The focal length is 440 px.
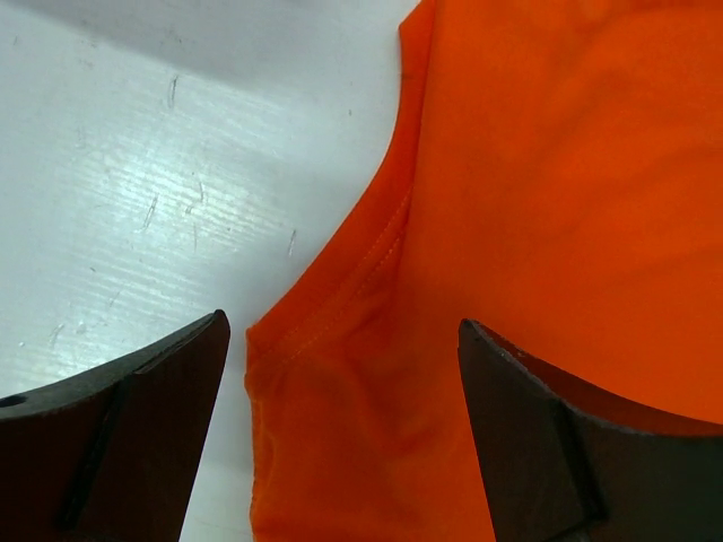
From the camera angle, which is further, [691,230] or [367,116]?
[691,230]

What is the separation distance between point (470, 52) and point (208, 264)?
161 mm

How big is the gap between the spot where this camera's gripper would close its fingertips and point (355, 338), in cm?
6.5

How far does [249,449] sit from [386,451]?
0.067 metres

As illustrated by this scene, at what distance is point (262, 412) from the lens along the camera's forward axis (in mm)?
205

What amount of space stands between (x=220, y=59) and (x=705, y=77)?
268 millimetres

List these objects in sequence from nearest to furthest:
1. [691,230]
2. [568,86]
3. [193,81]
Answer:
1. [193,81]
2. [568,86]
3. [691,230]

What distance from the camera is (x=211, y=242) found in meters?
0.202

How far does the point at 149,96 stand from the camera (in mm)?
194

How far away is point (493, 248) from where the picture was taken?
0.226 m

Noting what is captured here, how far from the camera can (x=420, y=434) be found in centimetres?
22.6

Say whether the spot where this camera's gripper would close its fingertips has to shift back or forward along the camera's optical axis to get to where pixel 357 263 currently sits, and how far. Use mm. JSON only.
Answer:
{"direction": "forward", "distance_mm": 64}

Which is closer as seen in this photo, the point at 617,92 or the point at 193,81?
the point at 193,81

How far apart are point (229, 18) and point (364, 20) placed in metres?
0.063

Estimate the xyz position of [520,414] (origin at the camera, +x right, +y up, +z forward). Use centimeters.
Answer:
(3.4, -3.0, 9.2)

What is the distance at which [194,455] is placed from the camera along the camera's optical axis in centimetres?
12.2

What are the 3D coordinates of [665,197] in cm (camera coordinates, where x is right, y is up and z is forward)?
(17.8, 4.5, 25.4)

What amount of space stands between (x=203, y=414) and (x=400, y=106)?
16.7cm

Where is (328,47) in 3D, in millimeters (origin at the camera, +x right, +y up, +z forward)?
(-15, 108, 210)

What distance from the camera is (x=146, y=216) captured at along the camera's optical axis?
196 mm

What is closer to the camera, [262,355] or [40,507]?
[40,507]

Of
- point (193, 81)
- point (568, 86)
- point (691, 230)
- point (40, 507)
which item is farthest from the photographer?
point (691, 230)

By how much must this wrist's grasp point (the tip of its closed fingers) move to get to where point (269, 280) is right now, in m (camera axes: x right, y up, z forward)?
(-0.037, 0.015, 0.059)

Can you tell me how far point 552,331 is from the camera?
242 mm

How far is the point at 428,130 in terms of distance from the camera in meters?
0.210

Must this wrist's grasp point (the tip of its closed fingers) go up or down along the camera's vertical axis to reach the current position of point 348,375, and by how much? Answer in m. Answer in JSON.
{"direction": "down", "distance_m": 0.031}

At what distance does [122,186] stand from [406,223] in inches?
5.11
